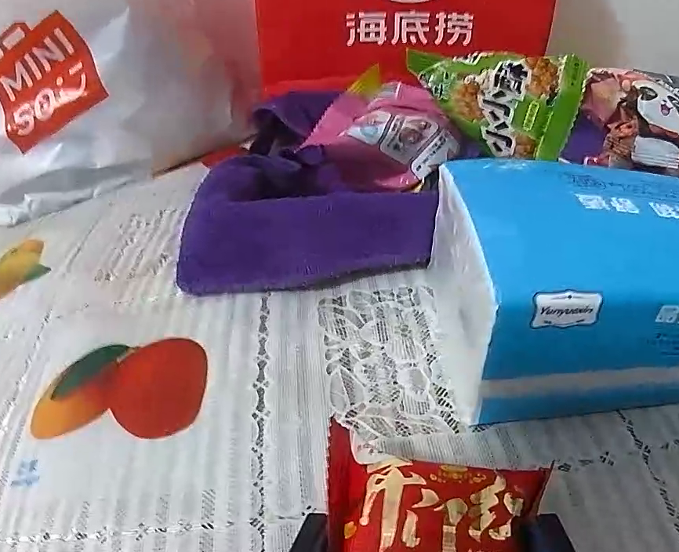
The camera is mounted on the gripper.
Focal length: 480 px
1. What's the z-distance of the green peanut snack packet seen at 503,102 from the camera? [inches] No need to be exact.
~7 in
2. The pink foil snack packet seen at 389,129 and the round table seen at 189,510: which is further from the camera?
the pink foil snack packet
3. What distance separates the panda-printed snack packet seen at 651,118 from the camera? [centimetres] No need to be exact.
~20 cm
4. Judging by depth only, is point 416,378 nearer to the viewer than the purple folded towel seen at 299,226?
yes
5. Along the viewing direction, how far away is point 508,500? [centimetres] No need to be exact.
~9 cm
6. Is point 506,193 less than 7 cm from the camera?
no
